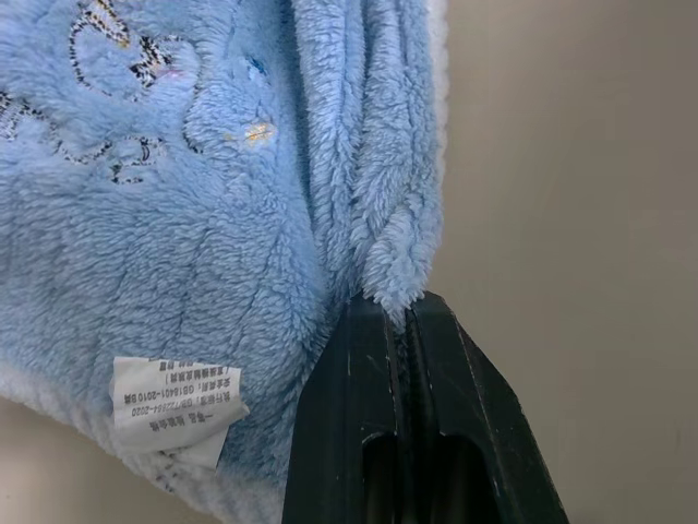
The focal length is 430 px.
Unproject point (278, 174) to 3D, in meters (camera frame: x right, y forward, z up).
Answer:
(-0.015, 0.091, 0.019)

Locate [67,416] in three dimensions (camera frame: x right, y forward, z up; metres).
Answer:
(-0.056, 0.084, -0.030)

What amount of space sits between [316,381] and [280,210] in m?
0.037

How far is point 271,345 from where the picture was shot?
81 mm

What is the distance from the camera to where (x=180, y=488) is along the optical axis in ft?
0.266

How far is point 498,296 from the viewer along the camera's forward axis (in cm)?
9.2

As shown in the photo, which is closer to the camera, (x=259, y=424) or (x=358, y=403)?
(x=358, y=403)

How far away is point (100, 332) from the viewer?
8.1cm

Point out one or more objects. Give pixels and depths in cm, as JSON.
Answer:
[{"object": "small white tag", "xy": [176, 407], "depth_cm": 7.9}]

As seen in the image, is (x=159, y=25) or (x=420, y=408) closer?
(x=420, y=408)

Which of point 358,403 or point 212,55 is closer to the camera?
point 358,403

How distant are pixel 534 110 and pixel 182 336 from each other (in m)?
0.095

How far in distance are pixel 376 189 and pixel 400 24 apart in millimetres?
39

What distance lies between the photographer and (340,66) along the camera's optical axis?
0.092m

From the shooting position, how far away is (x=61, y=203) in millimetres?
80

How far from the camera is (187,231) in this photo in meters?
0.083

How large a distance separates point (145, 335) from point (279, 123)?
52 mm

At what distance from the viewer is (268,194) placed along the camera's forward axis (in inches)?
3.48
